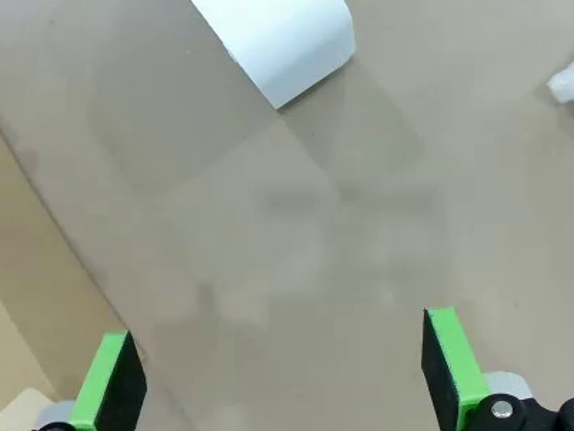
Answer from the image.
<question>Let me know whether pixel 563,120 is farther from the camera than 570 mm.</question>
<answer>Nope.</answer>
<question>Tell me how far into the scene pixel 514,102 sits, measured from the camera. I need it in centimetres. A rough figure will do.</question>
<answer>24 cm.</answer>
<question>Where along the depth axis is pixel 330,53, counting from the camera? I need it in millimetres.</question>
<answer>214 mm.</answer>
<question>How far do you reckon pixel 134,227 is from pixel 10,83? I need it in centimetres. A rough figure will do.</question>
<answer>12 cm.</answer>
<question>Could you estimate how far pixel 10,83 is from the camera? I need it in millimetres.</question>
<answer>276 mm.</answer>
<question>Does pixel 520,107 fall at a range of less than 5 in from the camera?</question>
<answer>Nope.</answer>
